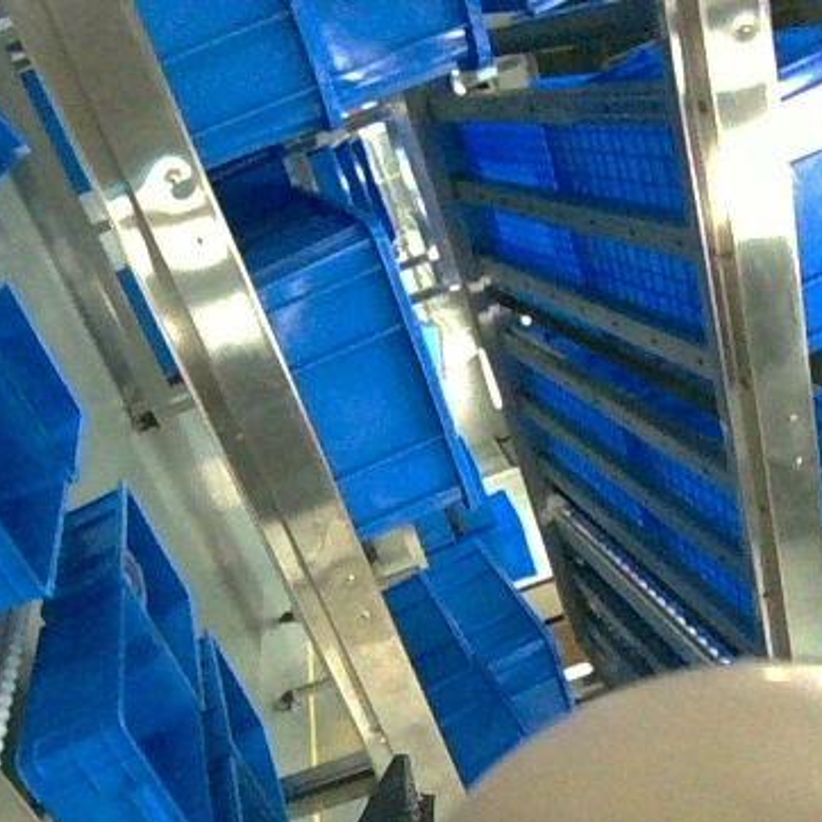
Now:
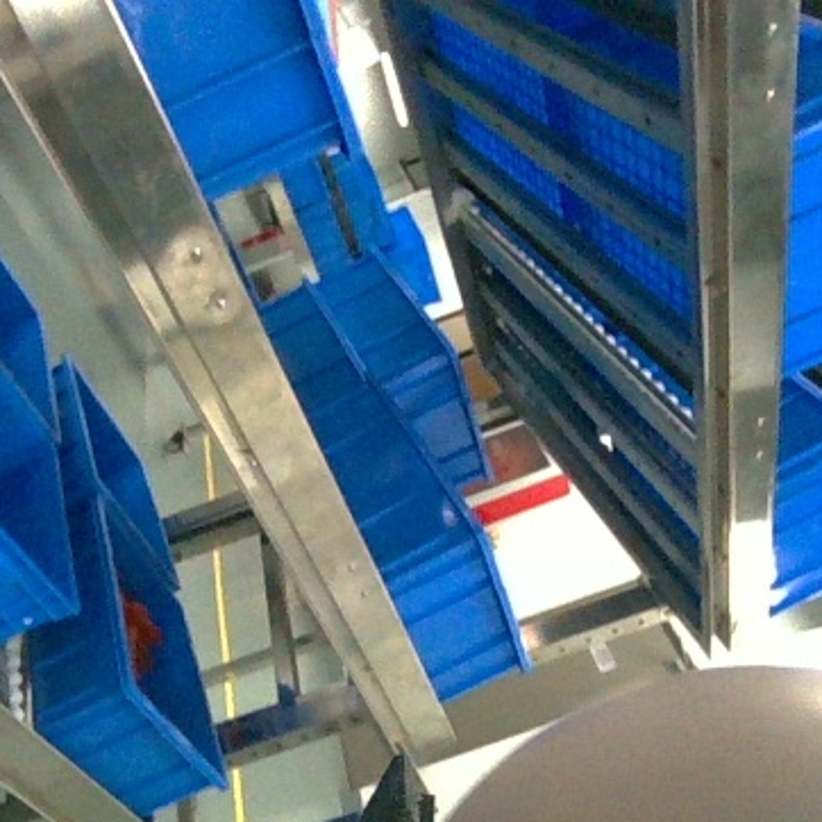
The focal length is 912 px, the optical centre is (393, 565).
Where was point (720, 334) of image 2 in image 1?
[780, 639]
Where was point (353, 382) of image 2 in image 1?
[461, 662]
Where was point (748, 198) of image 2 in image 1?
[791, 535]
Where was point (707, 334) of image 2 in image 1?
[768, 639]
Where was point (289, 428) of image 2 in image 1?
[413, 713]
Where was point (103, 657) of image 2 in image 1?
out of view
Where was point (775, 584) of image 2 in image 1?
out of view
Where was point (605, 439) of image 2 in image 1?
hidden
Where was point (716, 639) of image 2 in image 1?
out of view
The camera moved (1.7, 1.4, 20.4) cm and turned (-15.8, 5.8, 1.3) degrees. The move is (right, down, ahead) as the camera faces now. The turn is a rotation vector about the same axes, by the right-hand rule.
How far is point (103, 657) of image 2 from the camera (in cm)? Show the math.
Same point in image 1: out of view, so can't triangulate
Depth by eye: about 135.0 cm
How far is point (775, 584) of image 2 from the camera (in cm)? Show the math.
Same point in image 1: out of view, so can't triangulate
Depth by eye: about 142.9 cm
